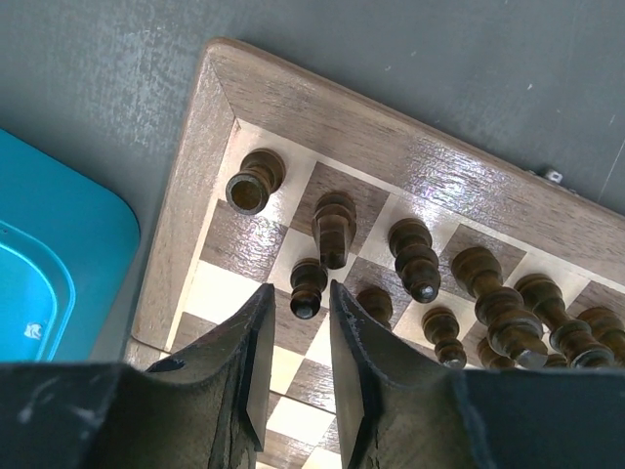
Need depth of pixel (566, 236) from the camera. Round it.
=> 15 centimeters
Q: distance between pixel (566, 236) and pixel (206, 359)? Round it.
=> 14 centimeters
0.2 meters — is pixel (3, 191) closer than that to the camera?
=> Yes
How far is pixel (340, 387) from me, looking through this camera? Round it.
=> 10 centimeters
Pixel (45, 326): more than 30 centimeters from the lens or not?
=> No
